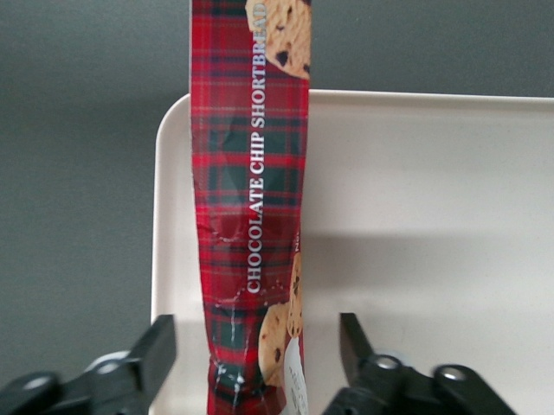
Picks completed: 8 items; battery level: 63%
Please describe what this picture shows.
A red tartan packet of chocolate chip shortbread stands out in front of a cream tray on a dark grey surface, with two black gripper fingers at the bottom.
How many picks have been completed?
8 items
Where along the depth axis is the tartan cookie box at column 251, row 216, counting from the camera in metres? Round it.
0.12 meters.
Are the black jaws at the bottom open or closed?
The jaws are open, with a wide gap between them.
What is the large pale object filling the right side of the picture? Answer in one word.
Tray
